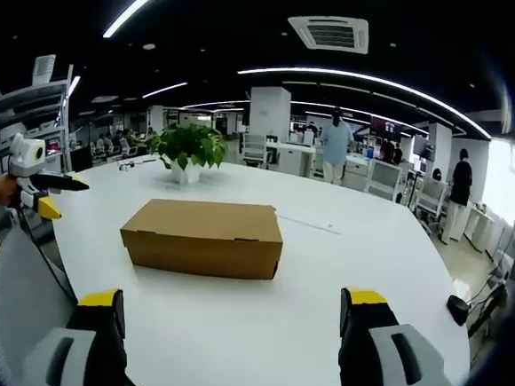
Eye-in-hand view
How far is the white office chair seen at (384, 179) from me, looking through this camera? 177.7 cm.
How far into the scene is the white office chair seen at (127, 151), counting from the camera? 465.4 cm.
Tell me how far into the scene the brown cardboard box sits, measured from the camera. 30.3 cm.
